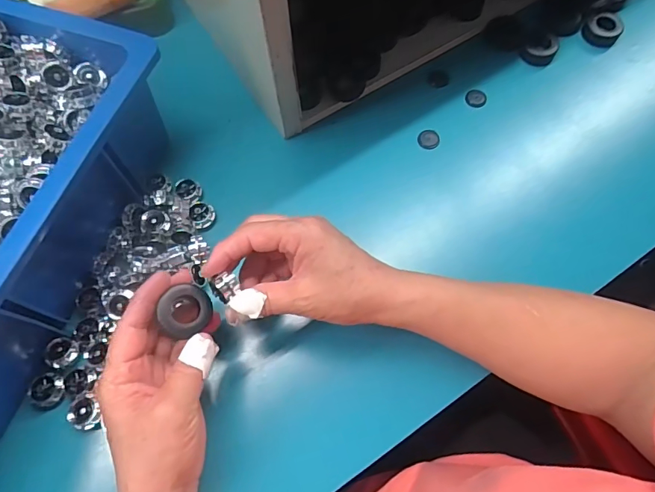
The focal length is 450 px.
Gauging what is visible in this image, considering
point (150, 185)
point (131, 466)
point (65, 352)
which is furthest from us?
point (150, 185)

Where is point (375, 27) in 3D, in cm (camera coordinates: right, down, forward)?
(5.2, -23.8, 48.5)

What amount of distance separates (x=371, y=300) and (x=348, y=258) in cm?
3.3

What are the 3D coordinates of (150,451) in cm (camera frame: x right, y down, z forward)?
(-10.6, 12.2, 26.6)

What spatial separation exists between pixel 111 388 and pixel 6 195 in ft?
0.524

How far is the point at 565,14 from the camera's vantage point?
0.526 meters

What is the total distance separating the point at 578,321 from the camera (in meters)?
0.310

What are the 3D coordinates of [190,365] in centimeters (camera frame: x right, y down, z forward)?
(-9.1, 7.9, 29.8)

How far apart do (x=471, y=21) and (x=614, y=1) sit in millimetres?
189

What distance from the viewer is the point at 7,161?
351 mm

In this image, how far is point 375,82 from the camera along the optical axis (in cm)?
47.3

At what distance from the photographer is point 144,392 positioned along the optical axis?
0.286 meters

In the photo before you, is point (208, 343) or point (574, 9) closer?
point (208, 343)

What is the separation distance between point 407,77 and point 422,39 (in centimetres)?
4.7

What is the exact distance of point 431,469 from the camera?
0.379 metres

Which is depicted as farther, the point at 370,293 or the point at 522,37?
the point at 522,37

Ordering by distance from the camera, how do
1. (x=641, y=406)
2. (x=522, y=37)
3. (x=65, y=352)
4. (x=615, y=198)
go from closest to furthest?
(x=641, y=406) → (x=65, y=352) → (x=522, y=37) → (x=615, y=198)

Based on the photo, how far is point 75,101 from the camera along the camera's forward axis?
370mm

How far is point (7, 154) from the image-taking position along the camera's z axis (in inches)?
13.91

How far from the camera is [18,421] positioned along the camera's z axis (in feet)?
1.143

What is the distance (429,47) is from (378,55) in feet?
0.220

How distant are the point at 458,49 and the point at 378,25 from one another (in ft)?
0.326

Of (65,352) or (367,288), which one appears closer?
(367,288)
